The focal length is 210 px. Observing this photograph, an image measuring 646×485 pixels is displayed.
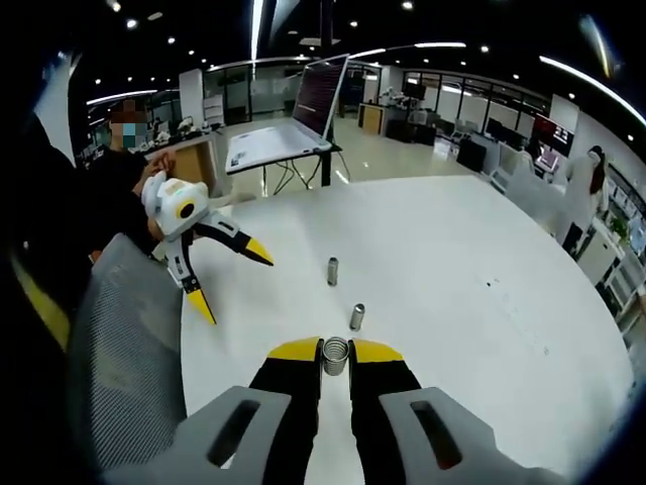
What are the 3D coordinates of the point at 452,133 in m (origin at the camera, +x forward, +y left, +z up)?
(4.351, -3.147, 2.950)

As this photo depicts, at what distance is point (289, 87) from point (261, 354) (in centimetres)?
618.8

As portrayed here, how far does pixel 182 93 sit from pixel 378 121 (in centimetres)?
538.0

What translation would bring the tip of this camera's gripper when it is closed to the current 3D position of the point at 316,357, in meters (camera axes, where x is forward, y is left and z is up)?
(-0.039, 0.011, 0.013)

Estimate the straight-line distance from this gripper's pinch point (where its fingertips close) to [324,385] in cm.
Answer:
16.3

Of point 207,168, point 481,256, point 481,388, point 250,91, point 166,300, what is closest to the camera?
point 481,388

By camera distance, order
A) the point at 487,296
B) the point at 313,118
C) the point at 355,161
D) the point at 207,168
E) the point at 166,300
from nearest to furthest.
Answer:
the point at 166,300 → the point at 487,296 → the point at 313,118 → the point at 207,168 → the point at 355,161

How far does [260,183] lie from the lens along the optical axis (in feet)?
7.915

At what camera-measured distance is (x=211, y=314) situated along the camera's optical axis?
0.757 feet

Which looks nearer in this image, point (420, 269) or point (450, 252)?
point (420, 269)

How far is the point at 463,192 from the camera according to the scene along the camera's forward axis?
69.8cm

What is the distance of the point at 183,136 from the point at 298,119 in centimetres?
175.3

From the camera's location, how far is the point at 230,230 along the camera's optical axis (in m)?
0.281

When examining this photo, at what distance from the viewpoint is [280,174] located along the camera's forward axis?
2.620 metres

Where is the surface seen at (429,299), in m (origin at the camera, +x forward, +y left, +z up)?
(0.343, -0.173, -0.092)

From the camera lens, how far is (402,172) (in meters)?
2.853

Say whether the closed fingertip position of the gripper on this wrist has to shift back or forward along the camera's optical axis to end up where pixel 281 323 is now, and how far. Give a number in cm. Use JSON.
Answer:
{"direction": "forward", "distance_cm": 17.9}

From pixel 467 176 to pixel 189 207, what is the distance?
1.099 meters

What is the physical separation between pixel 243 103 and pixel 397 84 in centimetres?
441.2

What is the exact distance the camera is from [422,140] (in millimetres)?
4338

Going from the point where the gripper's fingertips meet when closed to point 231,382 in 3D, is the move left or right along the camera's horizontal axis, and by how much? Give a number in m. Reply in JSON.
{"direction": "left", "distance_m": 0.140}

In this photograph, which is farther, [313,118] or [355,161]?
[355,161]

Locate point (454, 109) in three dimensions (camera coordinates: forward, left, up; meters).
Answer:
(4.242, -3.368, 3.769)

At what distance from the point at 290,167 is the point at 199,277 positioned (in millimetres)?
2734

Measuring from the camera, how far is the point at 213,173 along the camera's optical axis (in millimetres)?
1926

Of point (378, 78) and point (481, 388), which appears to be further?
point (378, 78)

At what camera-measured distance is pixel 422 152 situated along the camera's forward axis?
152.80 inches
